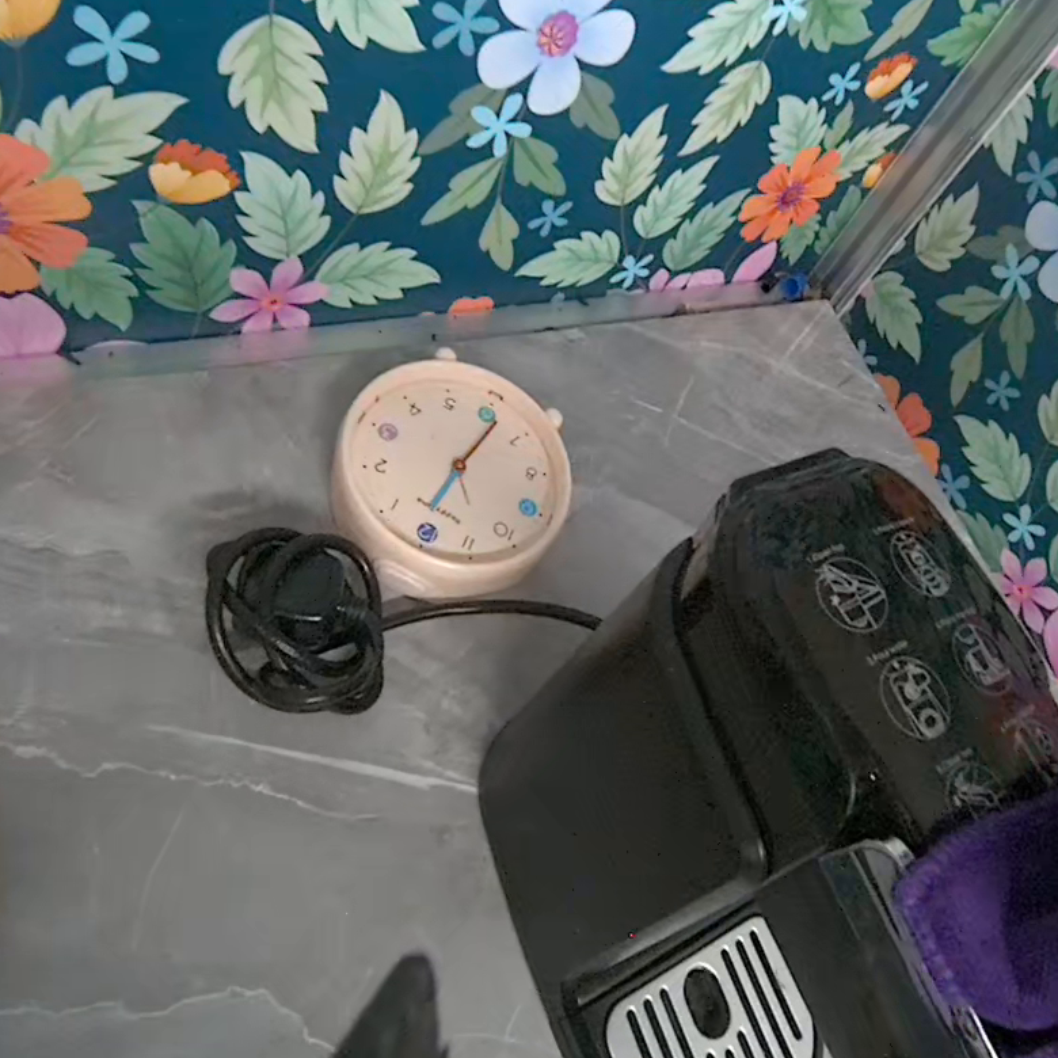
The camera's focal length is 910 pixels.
Question: Before the grasp: does the clock fit within a 3.2 inches grip aperture? Yes or no?
Answer: no

Question: Who is nearer to the camera, the black coffee machine or the clock? Reply in plain English.
Answer: The black coffee machine is closer.

